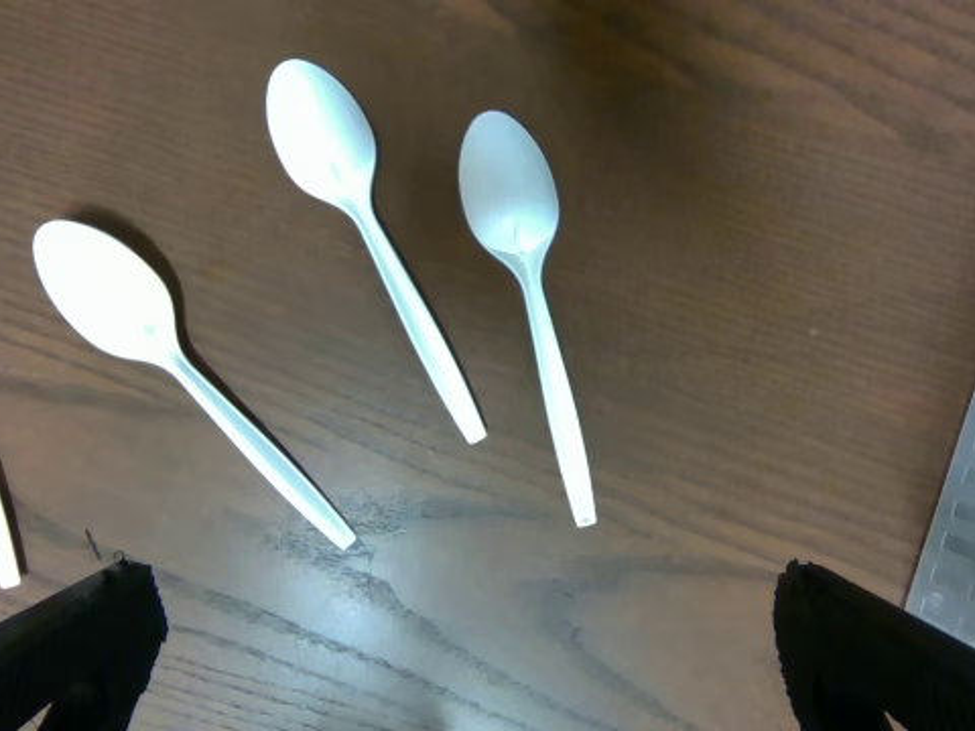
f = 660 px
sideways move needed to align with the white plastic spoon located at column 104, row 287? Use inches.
left by 5.4 inches
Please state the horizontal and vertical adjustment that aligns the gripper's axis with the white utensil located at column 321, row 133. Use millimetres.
left by 54 millimetres; up by 41 millimetres
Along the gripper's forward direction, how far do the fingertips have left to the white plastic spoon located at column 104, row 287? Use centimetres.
roughly 17.3 centimetres
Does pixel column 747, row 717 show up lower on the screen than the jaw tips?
yes
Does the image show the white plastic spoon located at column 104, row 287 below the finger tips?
no
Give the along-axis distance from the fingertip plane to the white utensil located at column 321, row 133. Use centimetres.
roughly 20.1 centimetres
